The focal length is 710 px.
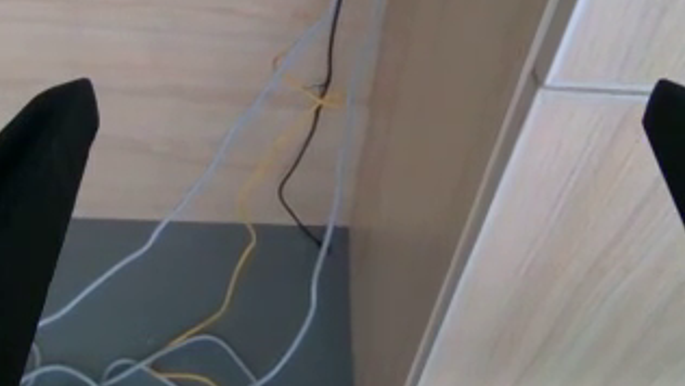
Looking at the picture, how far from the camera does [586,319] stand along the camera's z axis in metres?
0.553

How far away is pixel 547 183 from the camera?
441 mm

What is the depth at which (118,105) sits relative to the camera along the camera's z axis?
105.7 cm

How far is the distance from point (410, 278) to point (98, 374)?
62.9 cm

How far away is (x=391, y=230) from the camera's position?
32.46 inches

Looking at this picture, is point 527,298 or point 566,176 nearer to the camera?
point 566,176

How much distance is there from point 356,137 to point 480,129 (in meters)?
0.599

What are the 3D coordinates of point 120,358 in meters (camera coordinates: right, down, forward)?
(-0.344, 0.256, 1.126)

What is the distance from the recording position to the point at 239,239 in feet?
4.101

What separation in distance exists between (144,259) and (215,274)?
126mm

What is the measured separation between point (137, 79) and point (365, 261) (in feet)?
1.370

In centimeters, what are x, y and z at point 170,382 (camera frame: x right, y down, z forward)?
(-26.2, 28.7, 111.1)

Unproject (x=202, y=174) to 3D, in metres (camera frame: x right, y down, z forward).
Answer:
(-0.230, -0.029, 1.178)

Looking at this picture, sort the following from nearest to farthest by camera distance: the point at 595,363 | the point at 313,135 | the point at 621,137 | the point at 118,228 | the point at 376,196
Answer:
1. the point at 621,137
2. the point at 595,363
3. the point at 376,196
4. the point at 313,135
5. the point at 118,228

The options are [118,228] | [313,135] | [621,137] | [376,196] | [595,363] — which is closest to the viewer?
[621,137]

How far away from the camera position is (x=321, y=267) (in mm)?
1230

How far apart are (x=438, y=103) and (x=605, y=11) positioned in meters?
0.267

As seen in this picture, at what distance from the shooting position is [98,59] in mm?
988

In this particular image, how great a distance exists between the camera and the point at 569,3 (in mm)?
352

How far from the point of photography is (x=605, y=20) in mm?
346

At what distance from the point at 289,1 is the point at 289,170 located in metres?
0.330

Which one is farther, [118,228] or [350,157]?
[118,228]

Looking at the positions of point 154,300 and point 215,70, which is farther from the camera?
point 154,300
